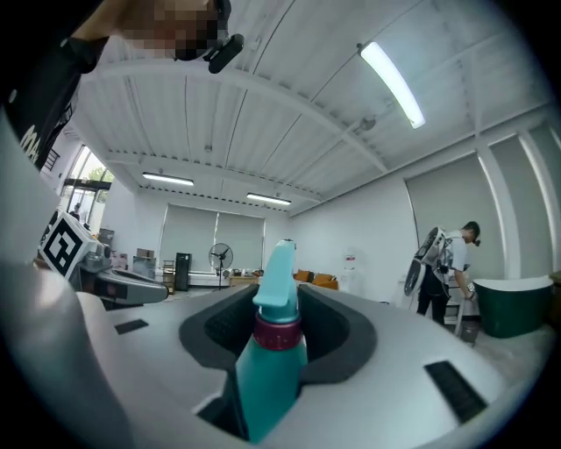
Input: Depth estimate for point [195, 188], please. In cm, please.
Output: 331.0 centimeters.
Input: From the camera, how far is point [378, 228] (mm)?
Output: 2301 millimeters.
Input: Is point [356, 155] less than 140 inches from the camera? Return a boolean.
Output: True
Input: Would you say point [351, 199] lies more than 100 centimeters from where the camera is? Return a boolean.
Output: True
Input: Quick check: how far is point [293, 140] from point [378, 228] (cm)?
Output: 228.0 centimeters.
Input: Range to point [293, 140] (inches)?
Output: 72.0 inches.
